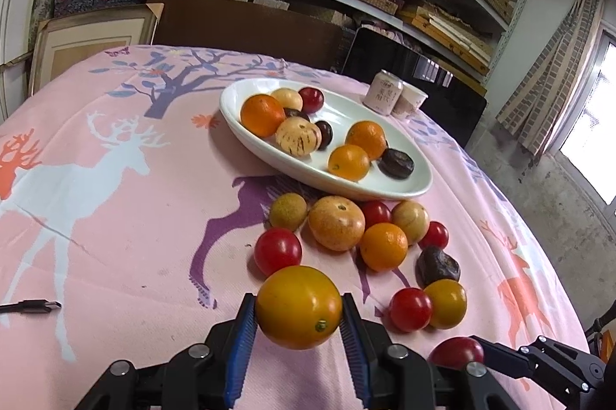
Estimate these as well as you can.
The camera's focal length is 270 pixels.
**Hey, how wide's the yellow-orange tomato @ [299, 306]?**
Approx. 35 millimetres

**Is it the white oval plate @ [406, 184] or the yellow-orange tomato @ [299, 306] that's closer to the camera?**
The yellow-orange tomato

